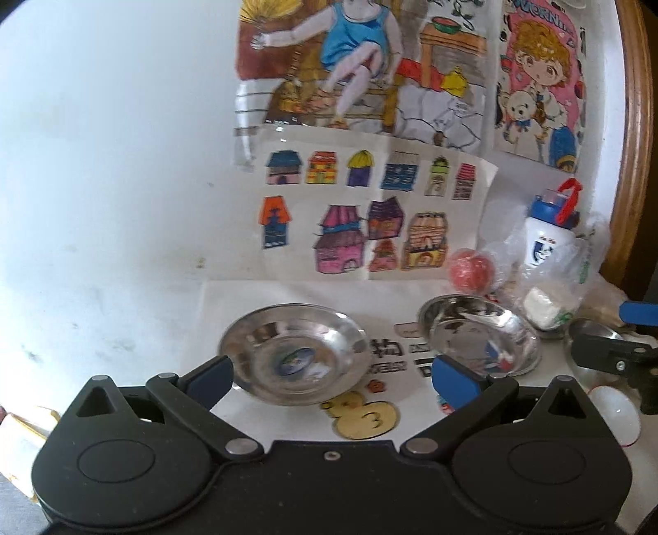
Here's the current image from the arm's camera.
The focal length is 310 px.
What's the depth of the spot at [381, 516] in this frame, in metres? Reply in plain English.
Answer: Around 0.040 metres.
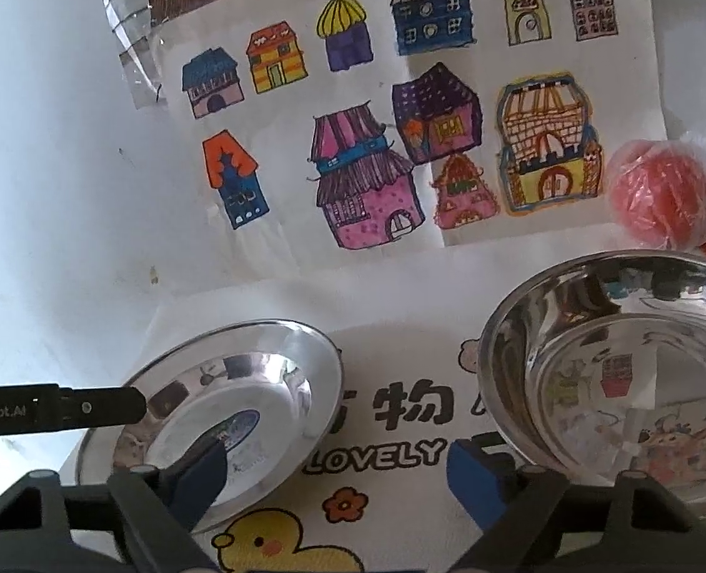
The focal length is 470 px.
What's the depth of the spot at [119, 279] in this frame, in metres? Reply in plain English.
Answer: Around 0.434 metres.
